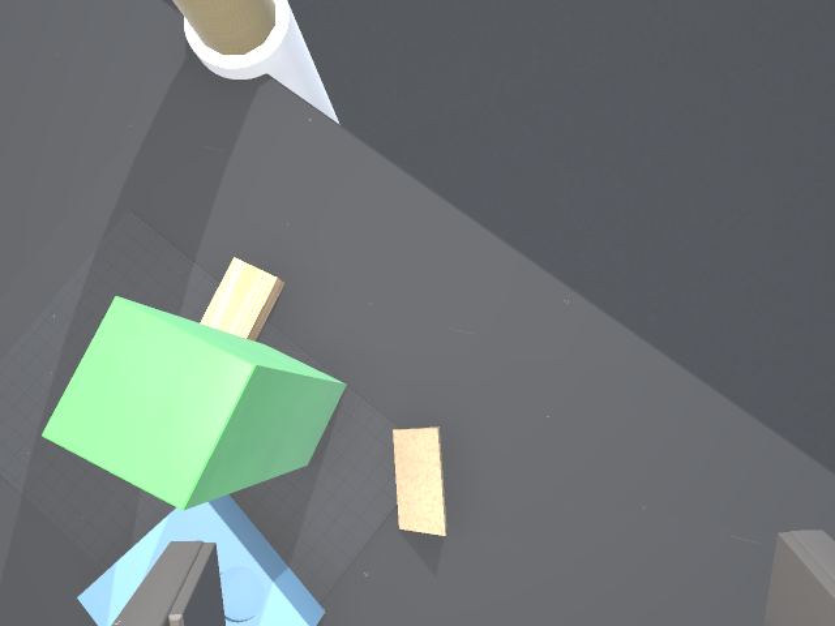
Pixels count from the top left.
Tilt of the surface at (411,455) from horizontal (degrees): 48
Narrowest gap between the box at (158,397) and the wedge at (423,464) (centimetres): 5
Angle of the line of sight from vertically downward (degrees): 9
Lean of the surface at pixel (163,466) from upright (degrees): 90
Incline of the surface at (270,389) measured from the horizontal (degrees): 90
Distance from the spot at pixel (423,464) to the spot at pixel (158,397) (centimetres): 24
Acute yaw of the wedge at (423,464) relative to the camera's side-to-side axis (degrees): 86
